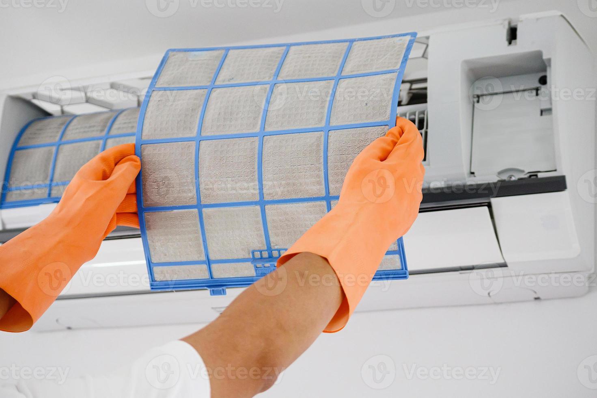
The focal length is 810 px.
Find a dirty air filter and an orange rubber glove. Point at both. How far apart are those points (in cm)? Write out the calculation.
Dirty air filter: at (255, 153), depth ≈ 93.6 cm
Orange rubber glove: at (369, 214), depth ≈ 73.8 cm
Offset across the image ≈ 13.2 cm
Depth offset = 93.6 - 73.8 = 19.8 cm
Distance = √(offset across the image² + depth offset²) = √(13.2² + 19.8²) = 23.8 cm
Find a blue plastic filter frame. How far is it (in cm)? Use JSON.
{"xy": [264, 253], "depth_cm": 94.6}
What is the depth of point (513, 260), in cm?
100.4
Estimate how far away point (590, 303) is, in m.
1.052
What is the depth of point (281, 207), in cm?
93.0
